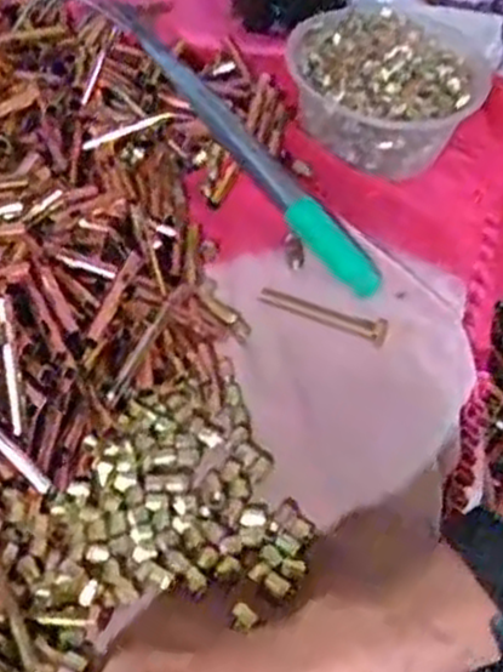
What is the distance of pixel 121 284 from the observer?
59.5cm

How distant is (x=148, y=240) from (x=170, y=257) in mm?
20

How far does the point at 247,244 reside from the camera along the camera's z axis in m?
0.723

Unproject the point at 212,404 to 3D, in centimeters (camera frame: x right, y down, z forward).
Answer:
(-2.6, 4.4, 60.2)

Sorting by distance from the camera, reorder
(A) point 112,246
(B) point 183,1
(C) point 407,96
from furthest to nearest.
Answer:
(B) point 183,1 → (C) point 407,96 → (A) point 112,246

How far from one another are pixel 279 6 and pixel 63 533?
22.16 inches

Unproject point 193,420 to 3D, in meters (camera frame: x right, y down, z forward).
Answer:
(-0.038, 0.054, 0.594)

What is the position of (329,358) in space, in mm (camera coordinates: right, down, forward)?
(53, 15, 644)

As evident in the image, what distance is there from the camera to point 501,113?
0.909m

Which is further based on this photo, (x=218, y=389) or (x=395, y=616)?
(x=218, y=389)

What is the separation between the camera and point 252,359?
0.631m

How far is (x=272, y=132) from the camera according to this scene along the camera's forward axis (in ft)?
2.509

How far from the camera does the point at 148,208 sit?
0.725 metres

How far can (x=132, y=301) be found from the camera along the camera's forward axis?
23.21 inches

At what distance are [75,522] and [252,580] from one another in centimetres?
10.8

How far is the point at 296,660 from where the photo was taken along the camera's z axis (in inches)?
15.58

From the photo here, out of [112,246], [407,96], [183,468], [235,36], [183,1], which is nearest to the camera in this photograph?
[183,468]

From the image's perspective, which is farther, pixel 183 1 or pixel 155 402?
pixel 183 1

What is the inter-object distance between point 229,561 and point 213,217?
0.303 meters

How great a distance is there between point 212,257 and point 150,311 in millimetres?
126

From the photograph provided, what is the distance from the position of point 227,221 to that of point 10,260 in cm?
21.6

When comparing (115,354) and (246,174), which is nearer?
(115,354)

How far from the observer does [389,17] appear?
0.782 metres
